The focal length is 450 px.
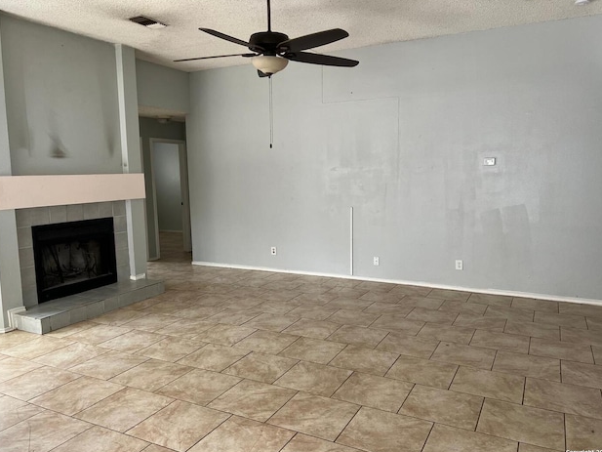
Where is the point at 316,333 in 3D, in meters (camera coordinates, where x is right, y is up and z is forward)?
(0.14, -0.94, 3.90)

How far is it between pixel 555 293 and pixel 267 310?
122 inches

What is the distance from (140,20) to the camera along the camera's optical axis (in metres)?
4.30

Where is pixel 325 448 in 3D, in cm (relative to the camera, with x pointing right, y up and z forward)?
(12, -112, 225)

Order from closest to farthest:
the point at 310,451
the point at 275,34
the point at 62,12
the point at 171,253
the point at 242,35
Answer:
1. the point at 310,451
2. the point at 275,34
3. the point at 62,12
4. the point at 242,35
5. the point at 171,253

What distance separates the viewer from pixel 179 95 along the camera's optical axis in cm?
655

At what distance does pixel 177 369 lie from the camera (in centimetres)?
321

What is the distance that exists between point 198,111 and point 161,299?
3.03 m

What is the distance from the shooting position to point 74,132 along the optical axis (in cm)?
479

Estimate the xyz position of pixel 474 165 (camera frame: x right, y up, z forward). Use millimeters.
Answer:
(1958, 682, 5042)

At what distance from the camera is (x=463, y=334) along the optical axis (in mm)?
3830

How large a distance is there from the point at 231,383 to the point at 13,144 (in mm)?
3159

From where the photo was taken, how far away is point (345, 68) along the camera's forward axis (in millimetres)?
5544

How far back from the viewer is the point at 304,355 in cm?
341

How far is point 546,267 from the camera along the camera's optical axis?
4807 millimetres

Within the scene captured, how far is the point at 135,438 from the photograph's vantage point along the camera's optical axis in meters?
2.37

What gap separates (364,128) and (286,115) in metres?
1.15

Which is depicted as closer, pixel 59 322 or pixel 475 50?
pixel 59 322

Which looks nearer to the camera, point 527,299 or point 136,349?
point 136,349

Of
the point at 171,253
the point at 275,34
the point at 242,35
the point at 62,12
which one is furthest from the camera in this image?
the point at 171,253

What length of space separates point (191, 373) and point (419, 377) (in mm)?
1577

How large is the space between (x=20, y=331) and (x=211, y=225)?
3.17 m

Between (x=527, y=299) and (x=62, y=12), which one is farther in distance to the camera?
(x=527, y=299)
